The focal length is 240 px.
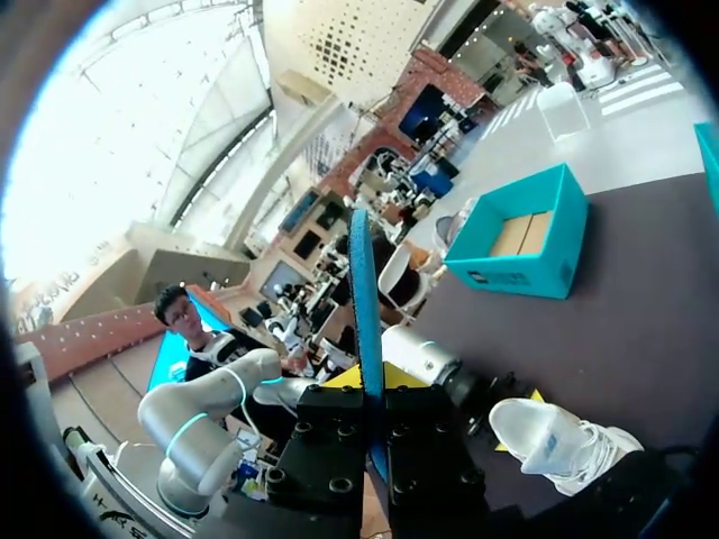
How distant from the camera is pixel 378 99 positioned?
5164 mm

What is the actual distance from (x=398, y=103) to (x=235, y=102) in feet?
15.304

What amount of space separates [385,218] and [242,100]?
5.659 m

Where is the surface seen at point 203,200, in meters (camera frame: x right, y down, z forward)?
(-5.292, -2.320, 5.572)

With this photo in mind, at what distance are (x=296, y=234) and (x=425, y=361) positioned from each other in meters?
6.863

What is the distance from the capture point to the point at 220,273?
6.234 m

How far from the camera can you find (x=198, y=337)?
2.654 feet

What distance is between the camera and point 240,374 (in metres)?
0.477

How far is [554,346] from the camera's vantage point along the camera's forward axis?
34.7cm

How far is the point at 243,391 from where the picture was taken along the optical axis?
0.451 meters

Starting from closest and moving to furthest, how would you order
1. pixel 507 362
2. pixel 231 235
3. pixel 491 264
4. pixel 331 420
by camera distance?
pixel 331 420 < pixel 507 362 < pixel 491 264 < pixel 231 235

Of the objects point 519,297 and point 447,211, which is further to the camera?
point 447,211

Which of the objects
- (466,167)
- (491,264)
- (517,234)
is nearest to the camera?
(491,264)

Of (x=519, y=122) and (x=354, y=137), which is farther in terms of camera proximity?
(x=354, y=137)

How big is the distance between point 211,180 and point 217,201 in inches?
28.70

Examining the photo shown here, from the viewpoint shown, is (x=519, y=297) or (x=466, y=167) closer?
(x=519, y=297)

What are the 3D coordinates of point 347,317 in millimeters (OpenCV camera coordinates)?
(-309, 445, 2516)

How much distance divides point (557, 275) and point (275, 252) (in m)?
7.204

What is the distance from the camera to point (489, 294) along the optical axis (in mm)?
629

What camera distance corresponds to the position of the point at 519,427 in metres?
0.246

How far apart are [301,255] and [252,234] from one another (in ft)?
6.718

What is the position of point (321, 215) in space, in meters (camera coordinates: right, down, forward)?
(-1.591, -1.780, 6.624)

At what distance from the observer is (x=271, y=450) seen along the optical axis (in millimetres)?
2026
